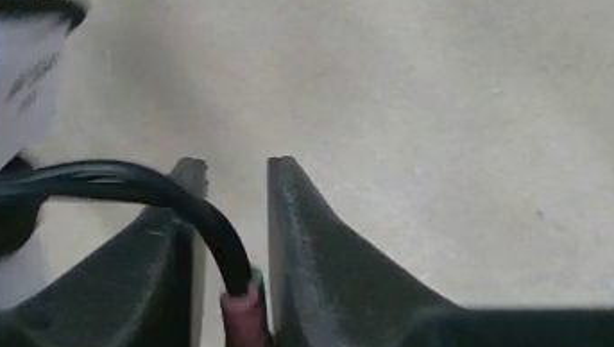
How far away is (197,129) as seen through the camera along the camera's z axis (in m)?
0.296

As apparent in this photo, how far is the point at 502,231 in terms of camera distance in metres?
0.279

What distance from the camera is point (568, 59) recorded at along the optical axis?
0.847 feet

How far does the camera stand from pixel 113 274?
8.8 cm

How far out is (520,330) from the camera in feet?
0.114

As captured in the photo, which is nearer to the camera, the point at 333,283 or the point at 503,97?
the point at 333,283

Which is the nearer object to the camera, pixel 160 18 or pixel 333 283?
pixel 333 283

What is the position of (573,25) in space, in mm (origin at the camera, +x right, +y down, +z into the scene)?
(86, -48, 255)

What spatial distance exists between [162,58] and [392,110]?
3.51 inches

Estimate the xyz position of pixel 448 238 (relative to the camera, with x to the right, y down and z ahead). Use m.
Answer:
(0.049, 0.022, 0.284)

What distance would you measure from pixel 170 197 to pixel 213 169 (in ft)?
0.603

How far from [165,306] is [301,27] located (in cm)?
20.6

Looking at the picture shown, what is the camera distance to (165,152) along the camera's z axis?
0.301 meters

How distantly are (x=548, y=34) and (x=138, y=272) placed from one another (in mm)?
203

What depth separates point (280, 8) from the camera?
0.275 meters

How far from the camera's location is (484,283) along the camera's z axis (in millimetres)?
285

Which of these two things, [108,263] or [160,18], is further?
[160,18]
